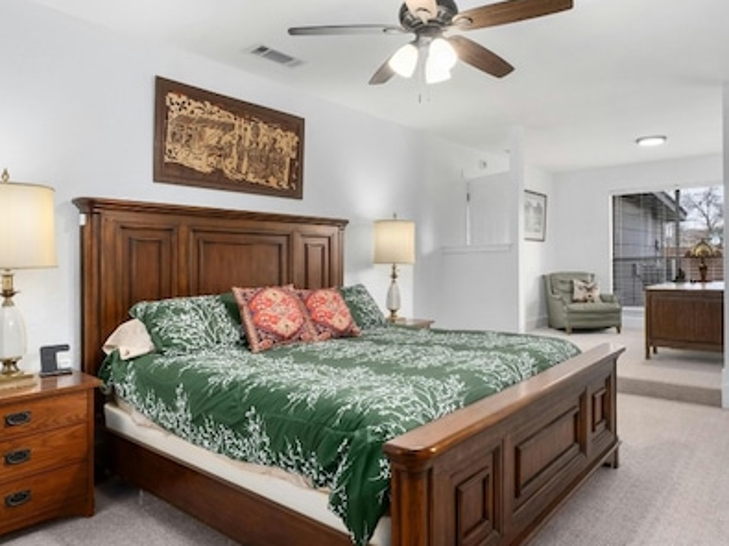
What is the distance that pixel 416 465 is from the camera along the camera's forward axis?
4.58 feet

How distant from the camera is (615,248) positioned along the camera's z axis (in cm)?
763

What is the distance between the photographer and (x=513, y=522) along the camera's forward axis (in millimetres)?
1897

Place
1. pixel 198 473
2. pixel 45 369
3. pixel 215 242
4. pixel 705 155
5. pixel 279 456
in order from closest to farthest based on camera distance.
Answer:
pixel 279 456
pixel 198 473
pixel 45 369
pixel 215 242
pixel 705 155

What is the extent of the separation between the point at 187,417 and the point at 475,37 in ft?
8.47

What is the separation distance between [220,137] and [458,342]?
2.11 metres

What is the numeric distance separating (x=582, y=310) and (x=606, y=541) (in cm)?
489

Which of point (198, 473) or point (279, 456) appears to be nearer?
point (279, 456)

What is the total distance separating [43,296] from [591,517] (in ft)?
9.52

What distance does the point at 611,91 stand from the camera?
415cm

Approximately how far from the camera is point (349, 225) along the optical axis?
4.65 m

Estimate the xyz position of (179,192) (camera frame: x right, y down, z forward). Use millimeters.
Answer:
(-1172, -512, 3545)

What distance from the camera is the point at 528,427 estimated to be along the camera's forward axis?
6.51 feet

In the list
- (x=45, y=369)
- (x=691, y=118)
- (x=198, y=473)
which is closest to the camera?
(x=198, y=473)

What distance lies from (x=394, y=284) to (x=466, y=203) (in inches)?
74.5

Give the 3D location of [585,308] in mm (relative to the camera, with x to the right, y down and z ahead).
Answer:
(2800, 456, 6682)

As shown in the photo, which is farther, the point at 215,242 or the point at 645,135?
the point at 645,135

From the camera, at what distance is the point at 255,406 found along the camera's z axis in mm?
1972

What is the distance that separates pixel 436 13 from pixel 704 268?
196 inches

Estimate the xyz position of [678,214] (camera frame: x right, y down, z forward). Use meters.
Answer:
(4.38, -0.81, 7.33)

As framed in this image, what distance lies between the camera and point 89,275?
3005 millimetres

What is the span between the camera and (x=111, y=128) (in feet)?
10.5

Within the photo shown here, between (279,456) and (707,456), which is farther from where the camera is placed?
(707,456)
